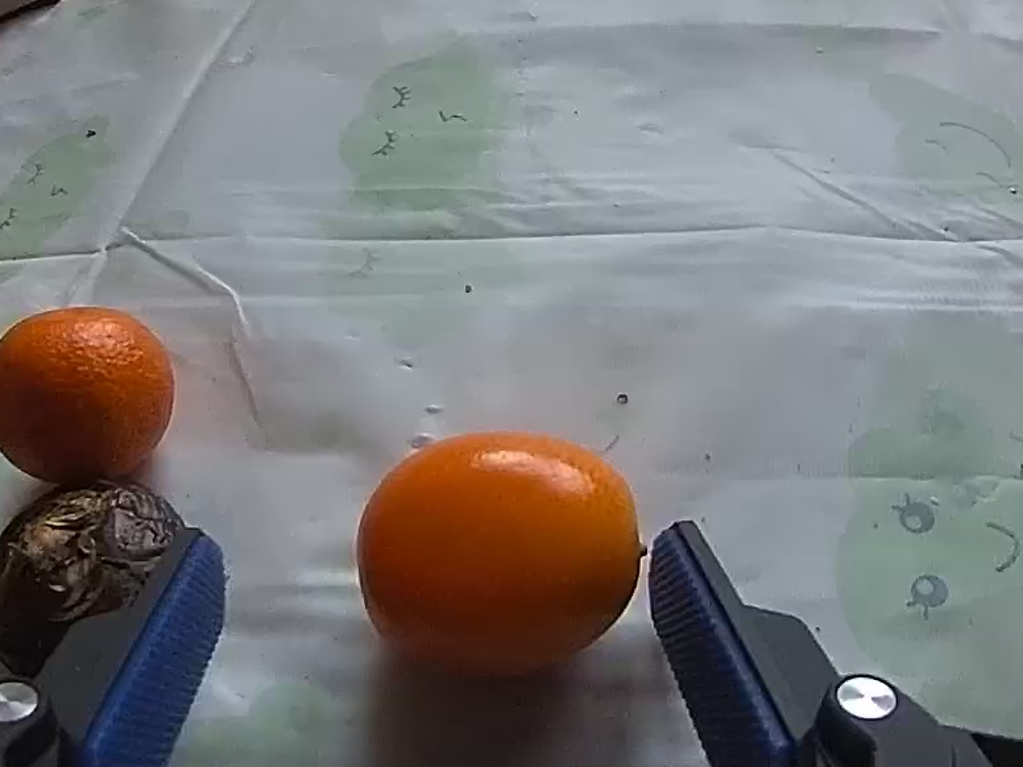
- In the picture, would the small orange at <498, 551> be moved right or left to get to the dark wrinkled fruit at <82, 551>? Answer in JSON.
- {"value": "left"}
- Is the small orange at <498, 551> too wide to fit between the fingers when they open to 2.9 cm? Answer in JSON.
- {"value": true}
